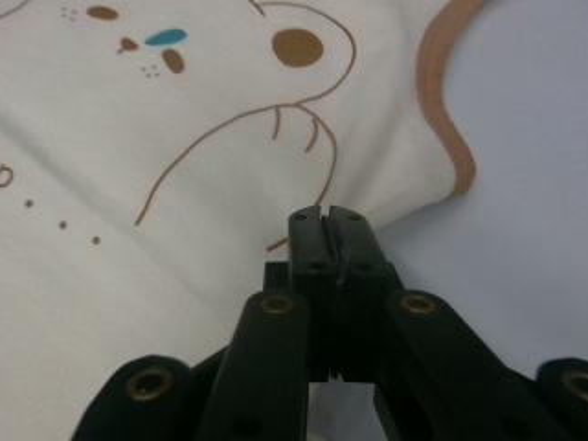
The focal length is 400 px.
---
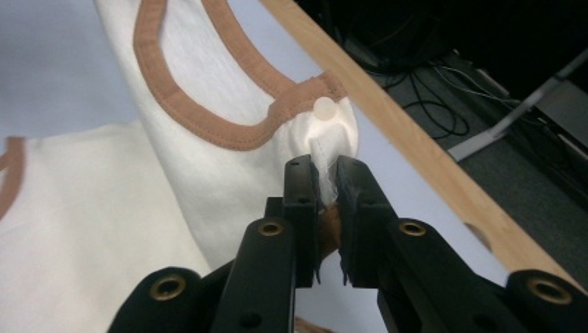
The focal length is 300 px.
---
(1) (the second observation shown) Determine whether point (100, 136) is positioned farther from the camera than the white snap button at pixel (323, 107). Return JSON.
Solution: {"result": true}
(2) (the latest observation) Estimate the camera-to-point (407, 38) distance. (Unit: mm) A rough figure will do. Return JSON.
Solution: {"result_mm": 1480}
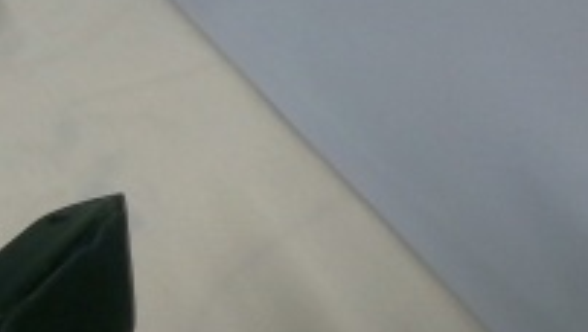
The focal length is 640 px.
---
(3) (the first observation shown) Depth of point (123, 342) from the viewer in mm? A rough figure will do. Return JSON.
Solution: {"result_mm": 111}
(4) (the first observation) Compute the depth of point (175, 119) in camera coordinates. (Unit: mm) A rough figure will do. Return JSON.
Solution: {"result_mm": 144}
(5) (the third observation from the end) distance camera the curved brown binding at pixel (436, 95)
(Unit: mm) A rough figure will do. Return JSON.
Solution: {"result_mm": 156}
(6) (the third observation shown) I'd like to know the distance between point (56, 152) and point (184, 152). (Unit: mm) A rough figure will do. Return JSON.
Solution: {"result_mm": 41}
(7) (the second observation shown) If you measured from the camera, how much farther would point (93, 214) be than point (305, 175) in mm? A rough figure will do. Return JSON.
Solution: {"result_mm": 155}
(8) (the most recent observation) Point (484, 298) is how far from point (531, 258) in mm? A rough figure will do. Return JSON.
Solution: {"result_mm": 19}
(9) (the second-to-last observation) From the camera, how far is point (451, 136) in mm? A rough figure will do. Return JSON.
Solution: {"result_mm": 1499}
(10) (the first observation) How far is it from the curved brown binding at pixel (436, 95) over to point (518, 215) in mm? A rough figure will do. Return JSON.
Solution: {"result_mm": 55}
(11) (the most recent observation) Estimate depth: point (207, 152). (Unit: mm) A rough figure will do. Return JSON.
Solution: {"result_mm": 201}
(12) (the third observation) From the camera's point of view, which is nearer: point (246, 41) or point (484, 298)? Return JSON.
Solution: {"result": "point (484, 298)"}
